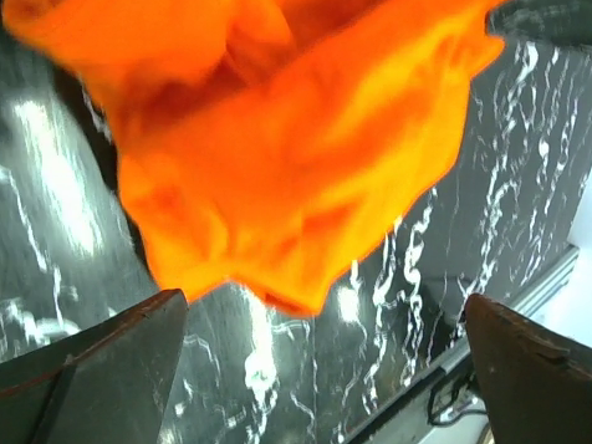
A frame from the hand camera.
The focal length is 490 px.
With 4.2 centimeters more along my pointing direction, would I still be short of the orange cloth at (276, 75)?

yes

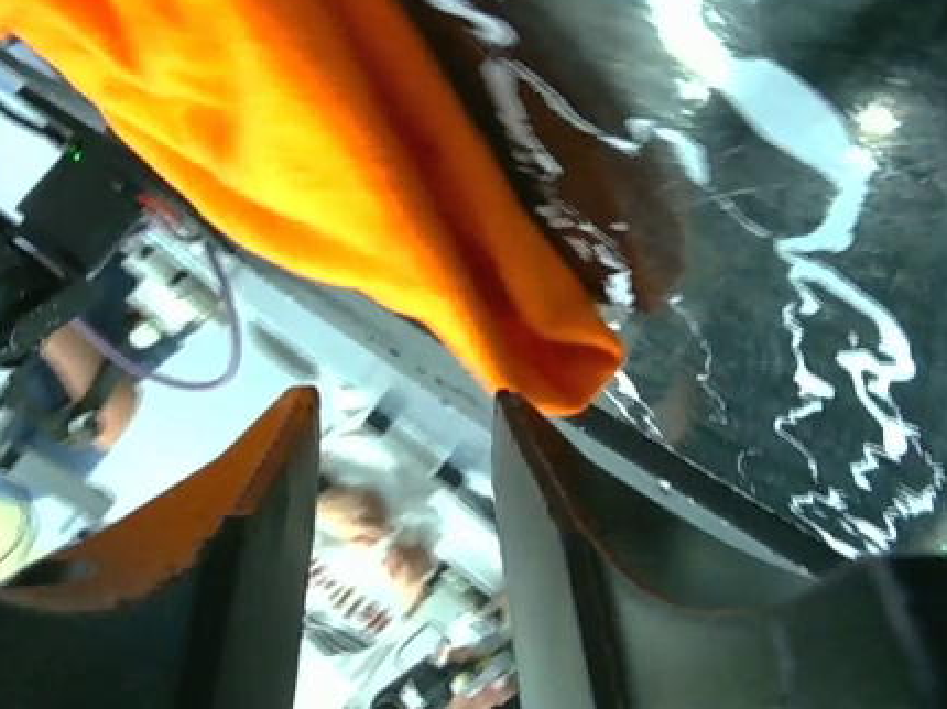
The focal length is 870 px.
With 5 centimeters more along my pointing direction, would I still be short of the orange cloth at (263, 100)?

no

